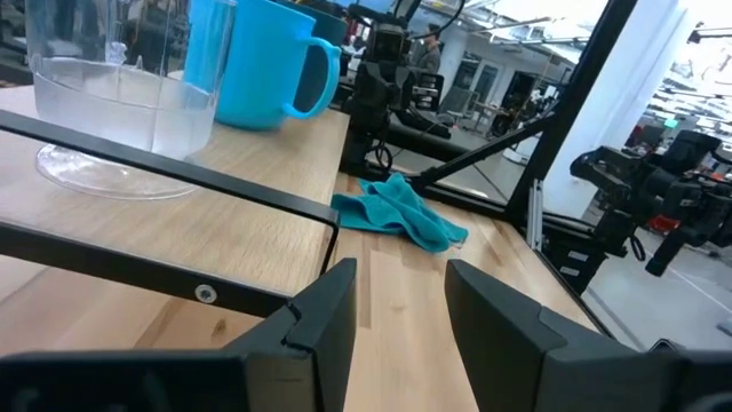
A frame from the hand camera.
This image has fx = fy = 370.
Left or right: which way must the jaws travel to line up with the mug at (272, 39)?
Left, that's it.
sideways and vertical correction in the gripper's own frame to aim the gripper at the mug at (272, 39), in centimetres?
It's 8.1 cm left and 8.1 cm up in the gripper's frame.
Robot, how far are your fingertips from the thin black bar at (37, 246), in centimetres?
Something like 12.2 cm.
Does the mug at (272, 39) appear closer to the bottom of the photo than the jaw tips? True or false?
False.
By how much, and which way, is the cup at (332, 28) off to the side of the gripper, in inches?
2.0 in left, roughly.
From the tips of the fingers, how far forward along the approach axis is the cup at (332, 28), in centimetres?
Something like 34.5 cm.
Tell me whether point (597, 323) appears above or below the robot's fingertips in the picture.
Point (597, 323) appears below the robot's fingertips in the picture.
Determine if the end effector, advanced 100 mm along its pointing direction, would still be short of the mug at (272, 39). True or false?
True.
